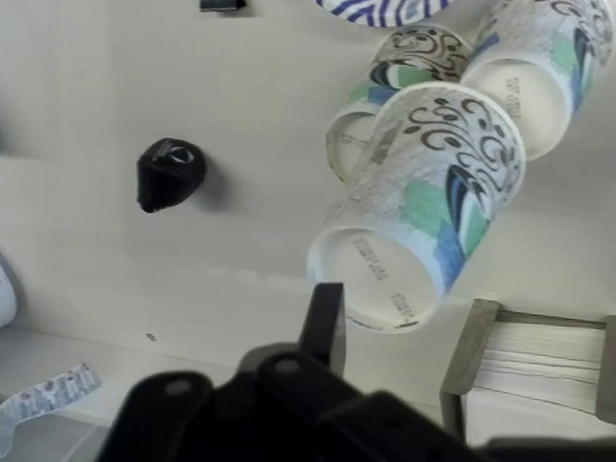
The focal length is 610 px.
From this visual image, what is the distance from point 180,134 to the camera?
0.584m

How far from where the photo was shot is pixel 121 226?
0.704 metres

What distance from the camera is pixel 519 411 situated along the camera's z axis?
0.463 metres

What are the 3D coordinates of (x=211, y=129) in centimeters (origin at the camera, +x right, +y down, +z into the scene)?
(-8.4, -9.0, 56.5)

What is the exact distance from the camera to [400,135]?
28.4cm

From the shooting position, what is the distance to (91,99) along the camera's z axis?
60.8 cm

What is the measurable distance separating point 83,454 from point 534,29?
68.1 cm

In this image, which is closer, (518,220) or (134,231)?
(518,220)

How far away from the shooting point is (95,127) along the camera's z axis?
0.628m

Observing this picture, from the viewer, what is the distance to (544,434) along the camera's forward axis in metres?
0.458

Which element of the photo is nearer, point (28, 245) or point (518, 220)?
point (518, 220)

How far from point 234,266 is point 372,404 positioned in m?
0.573

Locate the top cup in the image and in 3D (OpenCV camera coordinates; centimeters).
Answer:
[426, 189], at (5.0, -1.8, 25.6)

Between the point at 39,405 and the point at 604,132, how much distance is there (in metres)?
0.602

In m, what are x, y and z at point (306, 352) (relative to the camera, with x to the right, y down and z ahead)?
(0.000, 0.024, 0.124)

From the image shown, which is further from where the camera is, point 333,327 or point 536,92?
point 536,92

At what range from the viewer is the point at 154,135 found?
60.1 centimetres

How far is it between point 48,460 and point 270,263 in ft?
1.188
